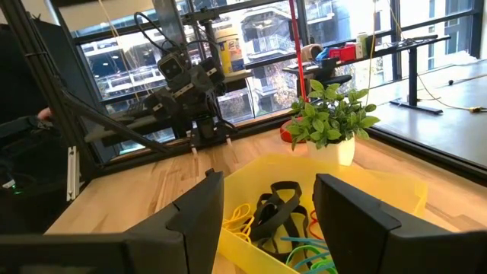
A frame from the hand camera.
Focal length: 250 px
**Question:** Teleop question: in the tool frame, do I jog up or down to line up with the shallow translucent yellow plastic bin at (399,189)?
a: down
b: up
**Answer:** a: down

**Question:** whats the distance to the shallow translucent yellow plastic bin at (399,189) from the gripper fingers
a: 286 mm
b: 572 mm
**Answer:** a: 286 mm

